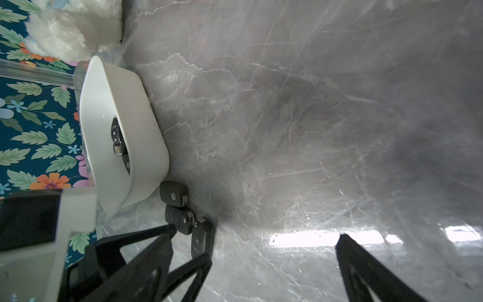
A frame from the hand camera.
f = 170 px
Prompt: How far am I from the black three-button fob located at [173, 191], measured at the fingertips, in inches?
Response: My estimate: 8.1 inches.

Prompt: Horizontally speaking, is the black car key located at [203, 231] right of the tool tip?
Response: nope

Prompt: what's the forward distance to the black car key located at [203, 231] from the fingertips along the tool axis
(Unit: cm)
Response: Approximately 9.4 centimeters.

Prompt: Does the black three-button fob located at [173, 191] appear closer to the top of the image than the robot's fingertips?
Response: Yep.

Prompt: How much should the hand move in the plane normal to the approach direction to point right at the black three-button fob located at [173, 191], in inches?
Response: You'd move 4.6 inches left and 3.5 inches down.

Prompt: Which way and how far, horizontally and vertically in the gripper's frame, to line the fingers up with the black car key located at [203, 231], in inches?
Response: You'd move 2.3 inches left and 4.3 inches down.

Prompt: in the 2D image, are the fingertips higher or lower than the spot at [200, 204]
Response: In the 2D image, the fingertips appear lower than the spot at [200, 204].

